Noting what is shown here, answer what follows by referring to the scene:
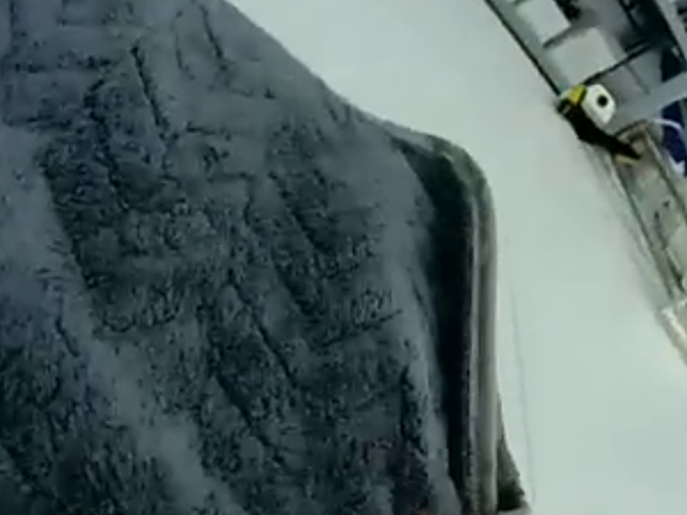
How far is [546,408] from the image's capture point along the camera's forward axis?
193 millimetres

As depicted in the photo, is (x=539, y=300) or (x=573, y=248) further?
(x=573, y=248)

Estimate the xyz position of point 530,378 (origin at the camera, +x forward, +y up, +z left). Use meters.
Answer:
(0.196, -0.053, -0.081)

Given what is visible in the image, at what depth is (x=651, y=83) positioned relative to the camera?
2157 mm

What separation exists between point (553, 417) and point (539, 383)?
0.057 ft

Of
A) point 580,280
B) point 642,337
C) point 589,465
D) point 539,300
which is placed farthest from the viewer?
point 642,337

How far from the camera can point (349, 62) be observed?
21.8 centimetres

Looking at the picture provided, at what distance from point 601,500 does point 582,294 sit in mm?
167

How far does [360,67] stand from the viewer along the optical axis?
22.6 centimetres

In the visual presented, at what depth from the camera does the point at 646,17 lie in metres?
1.959

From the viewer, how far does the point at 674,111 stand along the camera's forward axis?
227.6 cm

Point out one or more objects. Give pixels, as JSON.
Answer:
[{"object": "towel", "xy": [122, 284]}]

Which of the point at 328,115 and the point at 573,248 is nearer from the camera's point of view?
the point at 328,115

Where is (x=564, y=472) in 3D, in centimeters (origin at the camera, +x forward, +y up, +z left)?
(17.7, -9.3, -9.1)

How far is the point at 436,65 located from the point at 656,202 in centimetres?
57.4

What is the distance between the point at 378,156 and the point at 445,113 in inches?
5.86

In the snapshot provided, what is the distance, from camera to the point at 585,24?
1884mm

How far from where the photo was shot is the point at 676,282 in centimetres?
55.6
